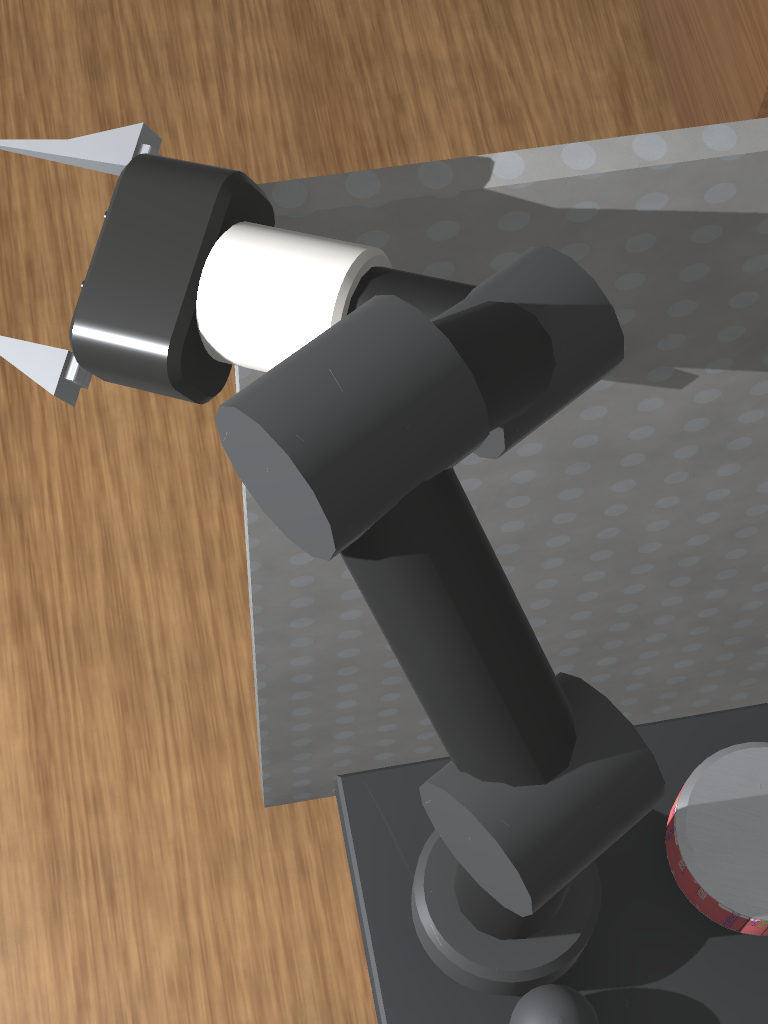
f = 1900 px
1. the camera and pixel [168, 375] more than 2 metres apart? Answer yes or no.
No.
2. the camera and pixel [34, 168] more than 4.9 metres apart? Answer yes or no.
No.
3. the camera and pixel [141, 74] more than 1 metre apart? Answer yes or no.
Yes.
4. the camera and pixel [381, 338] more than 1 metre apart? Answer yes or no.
No.
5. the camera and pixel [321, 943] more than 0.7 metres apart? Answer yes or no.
Yes.
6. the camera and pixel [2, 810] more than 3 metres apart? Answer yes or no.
No.
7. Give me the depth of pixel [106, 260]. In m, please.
0.86
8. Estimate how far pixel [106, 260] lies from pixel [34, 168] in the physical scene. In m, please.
1.24
